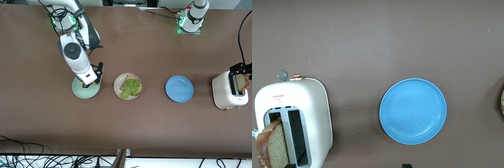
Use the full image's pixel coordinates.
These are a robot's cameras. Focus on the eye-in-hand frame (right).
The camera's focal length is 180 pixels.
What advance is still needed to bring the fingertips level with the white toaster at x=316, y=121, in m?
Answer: 0.226 m
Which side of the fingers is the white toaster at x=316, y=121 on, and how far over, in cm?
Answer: left 8.8 cm
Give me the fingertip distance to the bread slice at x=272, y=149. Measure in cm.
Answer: 23.8 cm
